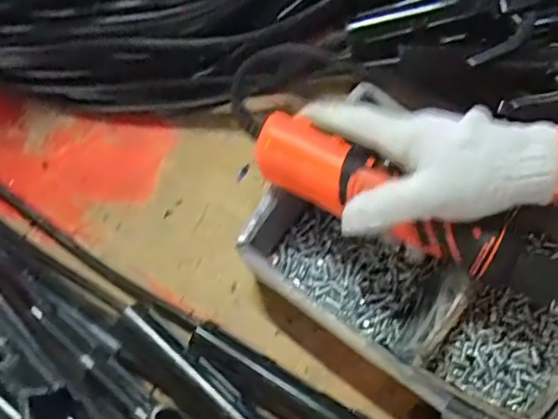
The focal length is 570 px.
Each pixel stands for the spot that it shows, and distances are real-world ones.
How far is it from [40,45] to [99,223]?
0.173 m

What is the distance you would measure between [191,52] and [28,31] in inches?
5.97

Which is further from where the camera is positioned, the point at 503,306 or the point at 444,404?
the point at 503,306

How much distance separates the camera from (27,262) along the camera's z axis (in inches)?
18.57

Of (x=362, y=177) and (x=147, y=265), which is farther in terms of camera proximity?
(x=147, y=265)

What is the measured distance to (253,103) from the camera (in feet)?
1.757

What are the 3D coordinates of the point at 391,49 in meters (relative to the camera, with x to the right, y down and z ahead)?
(0.091, -0.125, 0.456)

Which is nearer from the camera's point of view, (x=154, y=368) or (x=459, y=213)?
(x=459, y=213)

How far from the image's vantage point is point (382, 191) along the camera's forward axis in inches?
13.81

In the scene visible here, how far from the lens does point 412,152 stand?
13.89 inches

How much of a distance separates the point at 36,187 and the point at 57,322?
0.148 metres

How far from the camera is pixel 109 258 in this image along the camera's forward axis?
1.614ft

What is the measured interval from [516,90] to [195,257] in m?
0.294

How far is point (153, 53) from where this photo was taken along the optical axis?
1.745 feet

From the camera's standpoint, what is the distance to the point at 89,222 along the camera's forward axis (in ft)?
1.675

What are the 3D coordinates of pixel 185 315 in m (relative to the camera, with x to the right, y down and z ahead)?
(-0.071, 0.084, 0.459)

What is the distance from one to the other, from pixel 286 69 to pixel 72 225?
0.223 meters

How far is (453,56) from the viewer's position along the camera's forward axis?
445 millimetres

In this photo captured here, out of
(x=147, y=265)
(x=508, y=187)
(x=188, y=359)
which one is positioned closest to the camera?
(x=508, y=187)

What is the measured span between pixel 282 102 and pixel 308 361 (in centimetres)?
22.9

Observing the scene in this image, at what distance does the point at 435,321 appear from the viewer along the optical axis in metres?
0.383

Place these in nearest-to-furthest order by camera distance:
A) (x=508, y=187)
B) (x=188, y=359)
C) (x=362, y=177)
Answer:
(x=508, y=187) < (x=362, y=177) < (x=188, y=359)

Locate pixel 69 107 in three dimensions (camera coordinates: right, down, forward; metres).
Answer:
(-0.186, -0.091, 0.569)
